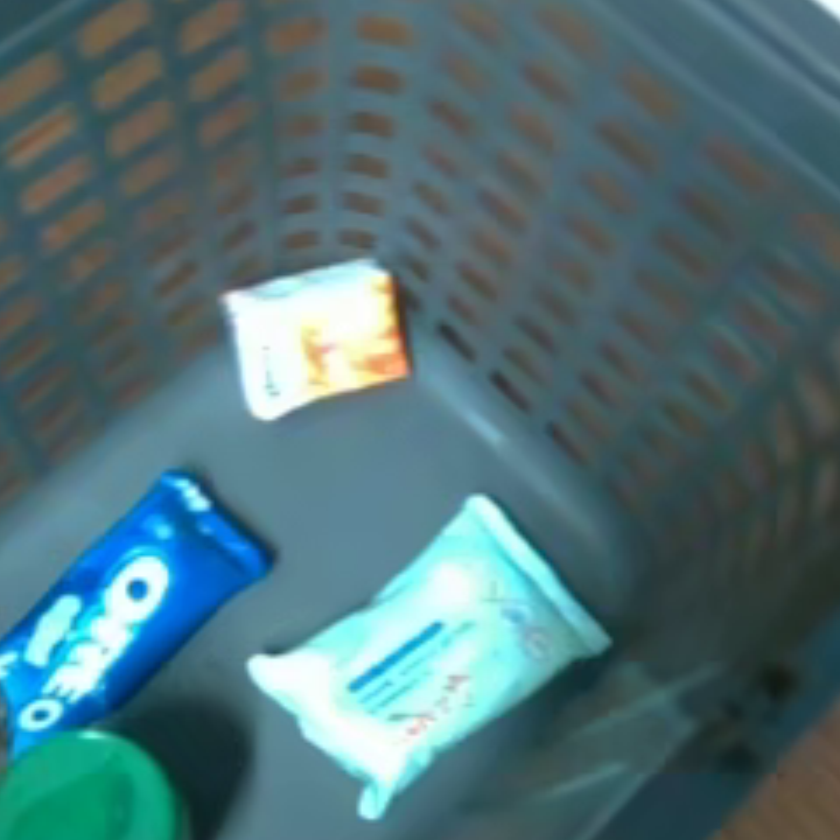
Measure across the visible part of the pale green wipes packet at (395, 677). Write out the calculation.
Real size ≈ 12.8 cm
Edge pixels: (312, 740), (547, 564)
Size in pixels = √((547 - 312)² + (740 - 564)²) = 294 px
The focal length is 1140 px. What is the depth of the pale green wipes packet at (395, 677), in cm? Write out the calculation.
Distance from the camera = focal length · real size / size in pixels = 1140 · 12.8 / 294 = 49.6 cm
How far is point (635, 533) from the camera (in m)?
0.500
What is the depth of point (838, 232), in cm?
32.4
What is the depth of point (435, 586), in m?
0.486
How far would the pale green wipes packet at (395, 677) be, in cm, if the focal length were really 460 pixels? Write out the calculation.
Distance from the camera = focal length · real size / size in pixels = 460 · 12.8 / 294 = 20.0 cm
